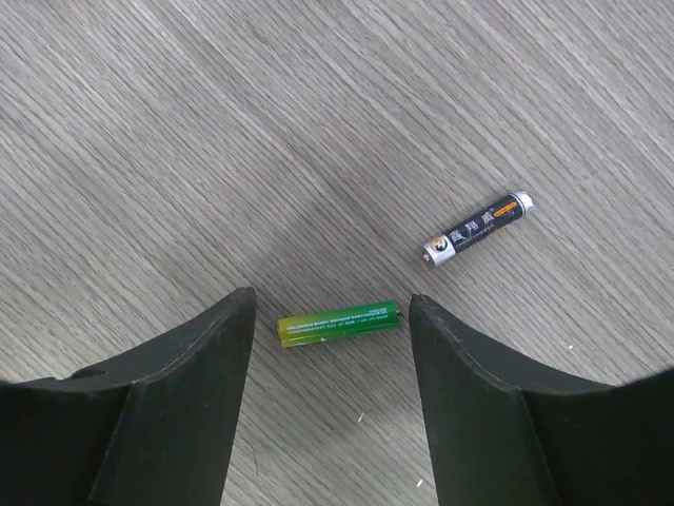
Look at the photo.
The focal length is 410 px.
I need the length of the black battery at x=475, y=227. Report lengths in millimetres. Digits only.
43
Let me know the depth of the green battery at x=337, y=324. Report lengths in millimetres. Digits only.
145
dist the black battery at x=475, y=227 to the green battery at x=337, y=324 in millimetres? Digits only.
59
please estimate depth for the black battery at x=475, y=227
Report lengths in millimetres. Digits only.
145
